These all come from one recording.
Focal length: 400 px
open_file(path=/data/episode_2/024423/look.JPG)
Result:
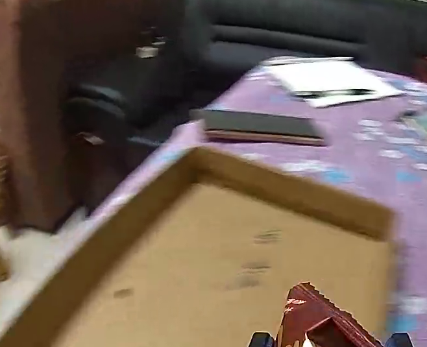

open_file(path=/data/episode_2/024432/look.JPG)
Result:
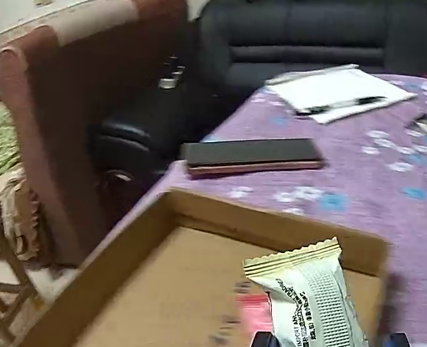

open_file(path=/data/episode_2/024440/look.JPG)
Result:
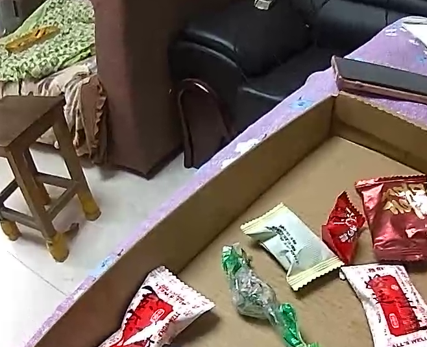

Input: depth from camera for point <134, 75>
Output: about 4.2 feet
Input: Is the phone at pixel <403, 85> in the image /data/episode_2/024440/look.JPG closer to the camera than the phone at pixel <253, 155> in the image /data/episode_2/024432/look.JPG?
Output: yes
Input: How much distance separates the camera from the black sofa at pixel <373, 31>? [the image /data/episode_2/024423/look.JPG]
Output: about 4.6 feet
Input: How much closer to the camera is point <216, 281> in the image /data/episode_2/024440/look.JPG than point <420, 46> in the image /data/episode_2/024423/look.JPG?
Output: 3.7 feet
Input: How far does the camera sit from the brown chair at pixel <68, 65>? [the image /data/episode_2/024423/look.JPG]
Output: about 4.4 feet
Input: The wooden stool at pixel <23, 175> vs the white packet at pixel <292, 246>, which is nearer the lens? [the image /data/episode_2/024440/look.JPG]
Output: the white packet
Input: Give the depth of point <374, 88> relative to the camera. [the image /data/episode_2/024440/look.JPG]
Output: about 1.2 feet
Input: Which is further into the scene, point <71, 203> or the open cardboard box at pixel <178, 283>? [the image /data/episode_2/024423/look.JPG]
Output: point <71, 203>
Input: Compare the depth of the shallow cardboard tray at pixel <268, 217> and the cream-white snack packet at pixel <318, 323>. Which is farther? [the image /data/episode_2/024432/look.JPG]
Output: the shallow cardboard tray
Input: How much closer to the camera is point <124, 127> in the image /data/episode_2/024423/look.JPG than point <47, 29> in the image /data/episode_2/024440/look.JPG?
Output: 2.5 feet
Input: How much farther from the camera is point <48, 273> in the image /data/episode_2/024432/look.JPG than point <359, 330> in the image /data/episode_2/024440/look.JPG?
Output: 4.6 feet
